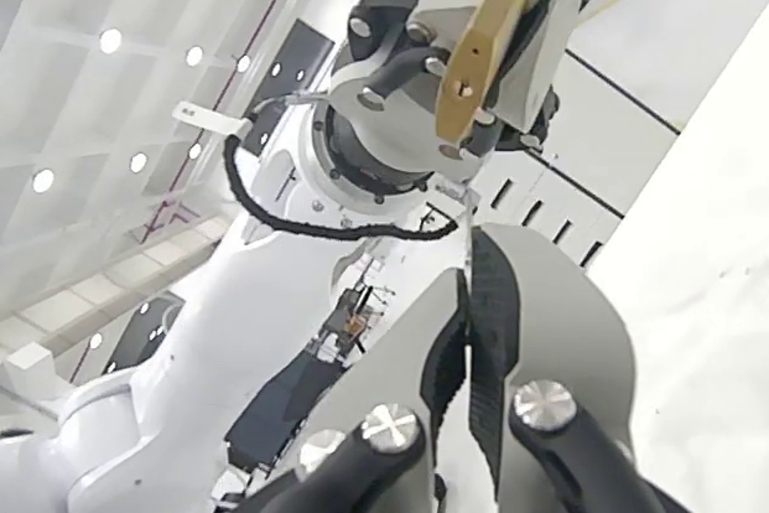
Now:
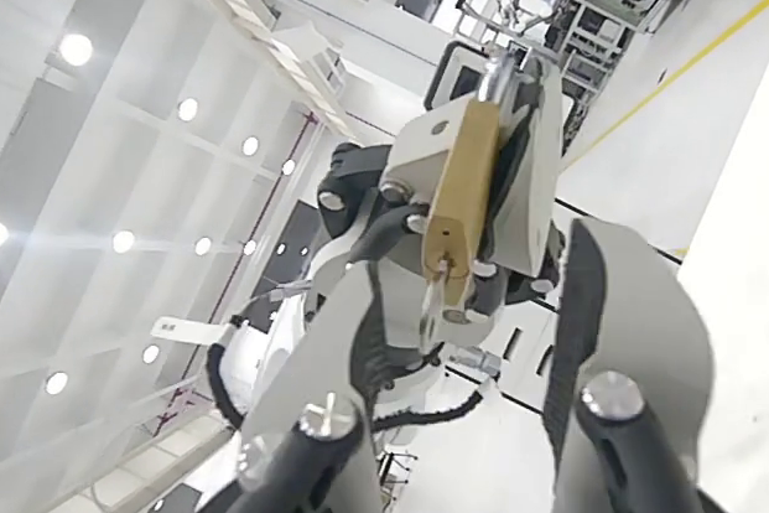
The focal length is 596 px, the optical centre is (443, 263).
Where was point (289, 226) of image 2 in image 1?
[286, 45]
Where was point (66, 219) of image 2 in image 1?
[50, 10]
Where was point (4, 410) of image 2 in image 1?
out of view
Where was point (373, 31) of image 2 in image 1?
out of view
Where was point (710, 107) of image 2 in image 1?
out of view
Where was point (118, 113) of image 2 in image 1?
out of view
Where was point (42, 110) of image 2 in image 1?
out of view
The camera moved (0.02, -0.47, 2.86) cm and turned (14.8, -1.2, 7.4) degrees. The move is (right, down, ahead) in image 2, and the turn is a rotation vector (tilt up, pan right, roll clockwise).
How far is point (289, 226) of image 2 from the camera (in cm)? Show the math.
Same point in image 1: (286, 45)
Lens distortion: small
With the camera's turn undone = (286, 45) rotated by (-14.8, 1.2, -7.4) degrees = (292, 228)
Disparity in x = 292 - 289 = 3 px, too small to triangulate
Estimated depth ≈ 677.1 cm
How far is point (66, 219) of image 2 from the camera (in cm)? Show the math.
Same point in image 1: (50, 10)
Lens distortion: too large to triangulate
Estimated depth ≈ 433.5 cm
